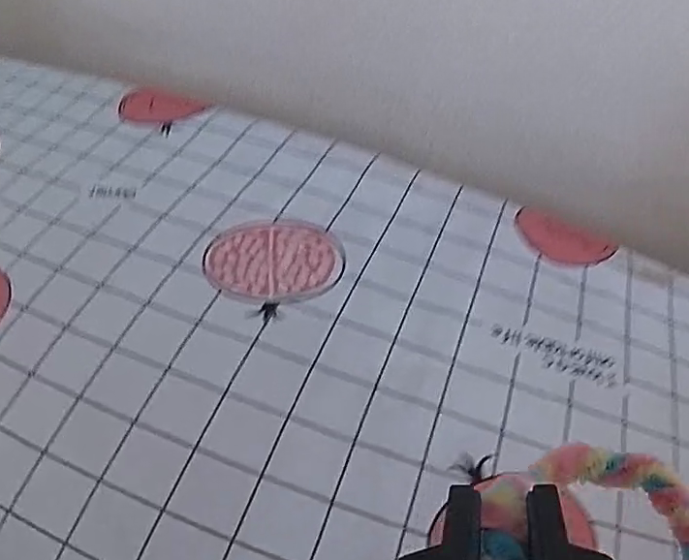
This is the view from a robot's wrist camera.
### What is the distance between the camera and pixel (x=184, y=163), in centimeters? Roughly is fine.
Estimated at 36 centimeters.

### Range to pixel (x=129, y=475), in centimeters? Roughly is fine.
Close to 21 centimeters.

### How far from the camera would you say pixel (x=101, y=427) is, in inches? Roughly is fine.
Pixel (x=101, y=427) sits about 9 inches away.

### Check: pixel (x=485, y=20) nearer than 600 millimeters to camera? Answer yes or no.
Yes

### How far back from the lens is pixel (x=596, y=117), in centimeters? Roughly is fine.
I'd estimate 37 centimeters.

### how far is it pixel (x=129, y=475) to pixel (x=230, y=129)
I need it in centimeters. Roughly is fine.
24 centimeters

